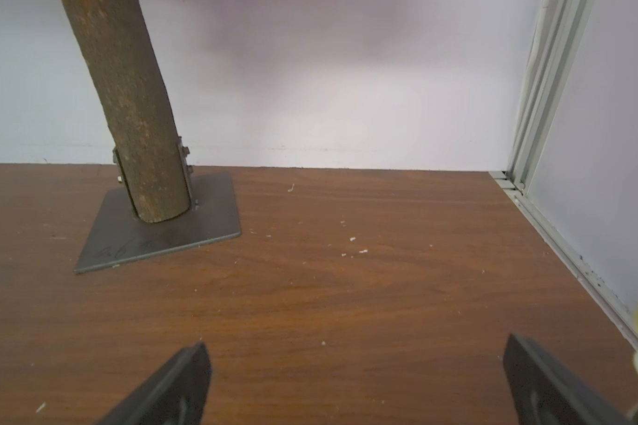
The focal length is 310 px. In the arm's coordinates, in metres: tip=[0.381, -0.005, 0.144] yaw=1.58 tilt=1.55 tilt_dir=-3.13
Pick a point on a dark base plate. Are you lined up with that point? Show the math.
Dark base plate: pixel (123, 239)
Spot straight below the gripper: below the image
Error right in the image ≈ -0.231 m
Error up in the image ≈ 0.199 m
Image right, in the arm's axes = (cos(yaw), sin(yaw)) = (cos(1.58), sin(1.58)) = (-0.009, 1.000)
Image up, in the arm's axes = (-sin(yaw), cos(yaw)) = (-1.000, -0.009)
Move = error right × image right + error up × image up = -0.231 × (-0.009, 1.000) + 0.199 × (-1.000, -0.009) = (-0.197, -0.233) m
Goal = tip + move = (0.381, -0.005) + (-0.197, -0.233) = (0.184, -0.238) m
Distance to move = √((-0.197)² + (-0.233)²) = 0.305 m
Lined up (within 0.02 m)? 0.305 ≥ 0.02, so no
